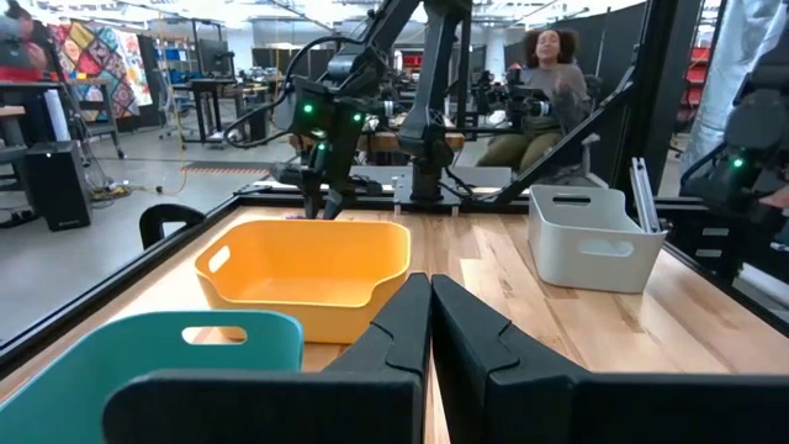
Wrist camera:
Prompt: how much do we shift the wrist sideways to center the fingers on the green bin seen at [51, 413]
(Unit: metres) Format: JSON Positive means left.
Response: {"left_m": 0.213}

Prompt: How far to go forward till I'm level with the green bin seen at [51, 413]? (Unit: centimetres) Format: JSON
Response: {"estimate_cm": 8.3}

